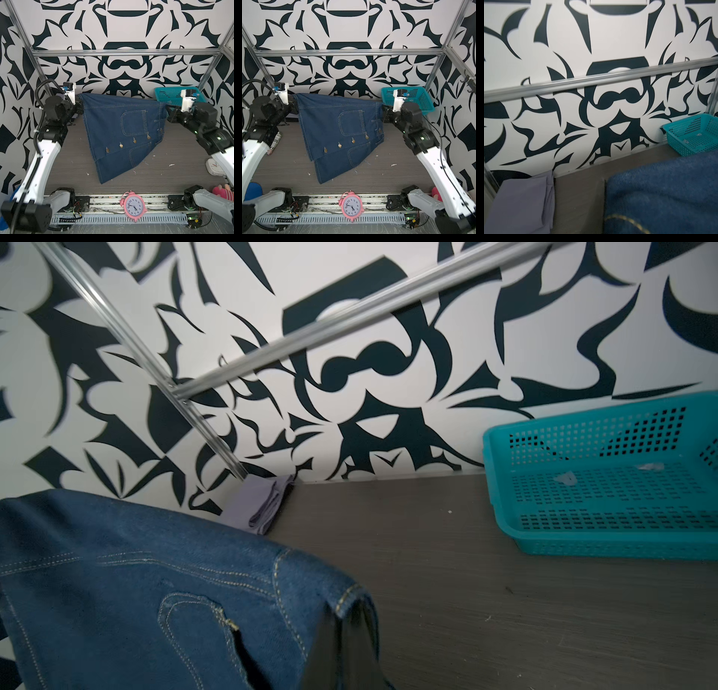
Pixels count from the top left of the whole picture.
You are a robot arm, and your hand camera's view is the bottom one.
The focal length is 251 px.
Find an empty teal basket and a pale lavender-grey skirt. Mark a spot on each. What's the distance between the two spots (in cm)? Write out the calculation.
Empty teal basket: pixel (602, 482), depth ≈ 47.6 cm
Pale lavender-grey skirt: pixel (267, 502), depth ≈ 79.4 cm
Offset in the image plane ≈ 73.4 cm
Depth offset = 79.4 − 47.6 = 31.8 cm
Straight-line distance = √(offset in the image plane² + depth offset²) = √(73.4² + 31.8²) = 80.0 cm
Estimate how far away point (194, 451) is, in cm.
85.8
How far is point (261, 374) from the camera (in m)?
0.67
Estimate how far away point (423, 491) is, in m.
0.64
